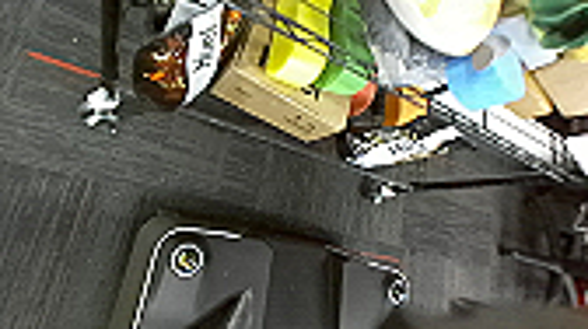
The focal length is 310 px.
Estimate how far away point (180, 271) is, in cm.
52.3
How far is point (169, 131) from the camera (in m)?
0.794
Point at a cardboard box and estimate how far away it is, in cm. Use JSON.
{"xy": [309, 117], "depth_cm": 63.3}
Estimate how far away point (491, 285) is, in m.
1.437
